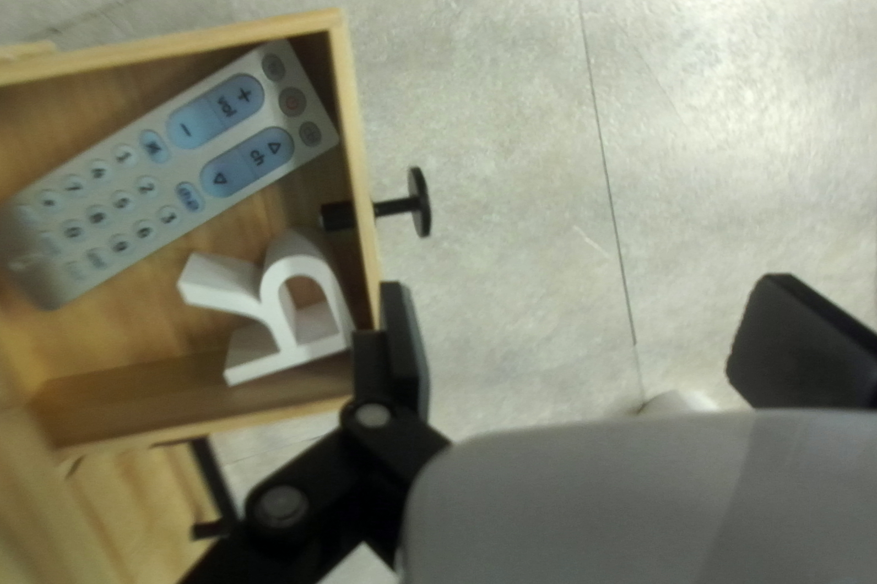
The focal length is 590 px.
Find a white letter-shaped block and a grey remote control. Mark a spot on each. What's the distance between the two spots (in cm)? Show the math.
White letter-shaped block: at (278, 309), depth ≈ 25.0 cm
Grey remote control: at (156, 172), depth ≈ 23.8 cm
Gap across the image ≈ 7.3 cm
Depth gap = 25.0 - 23.8 = 1.2 cm
Straight-line distance = √(gap across the image² + depth gap²) = √(7.3² + 1.2²) = 7.4 cm
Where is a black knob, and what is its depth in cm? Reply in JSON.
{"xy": [420, 203], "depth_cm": 24.9}
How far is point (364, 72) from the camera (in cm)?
32.4
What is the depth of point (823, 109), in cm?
34.0
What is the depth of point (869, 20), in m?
0.320
